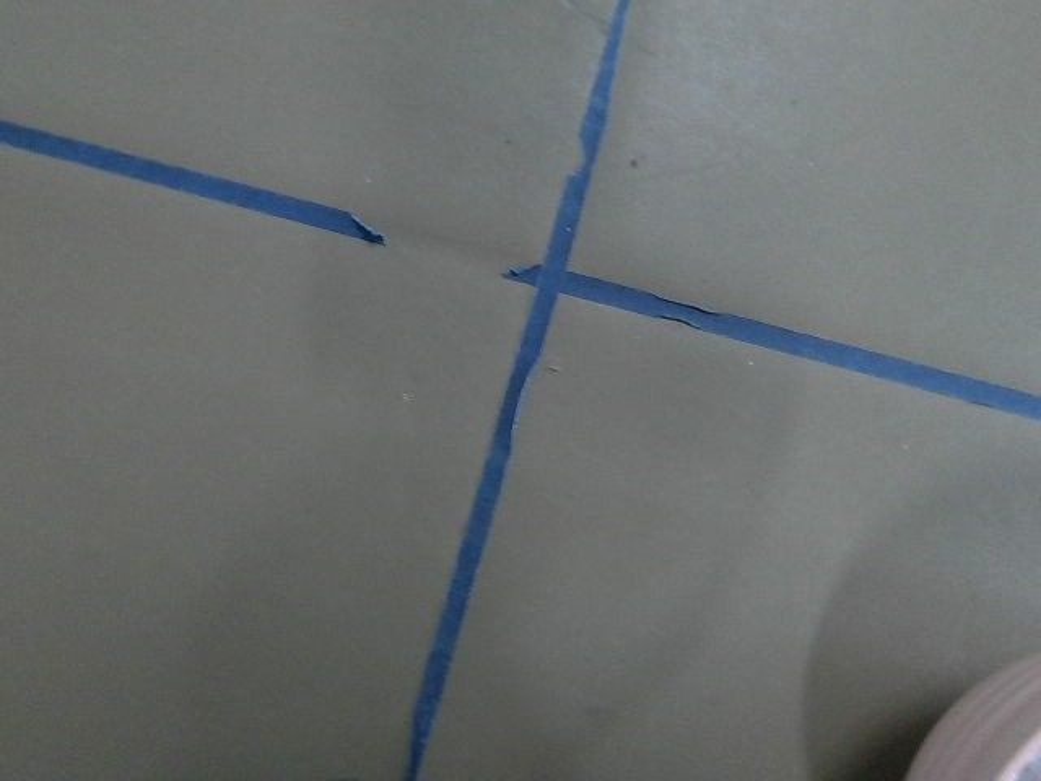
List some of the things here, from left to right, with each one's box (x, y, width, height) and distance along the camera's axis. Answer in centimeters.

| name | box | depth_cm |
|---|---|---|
| blue tape | [0, 120, 385, 124] | 32.5 |
| blue tape | [405, 0, 224, 781] | 32.2 |
| blue tape | [504, 265, 537, 155] | 32.0 |

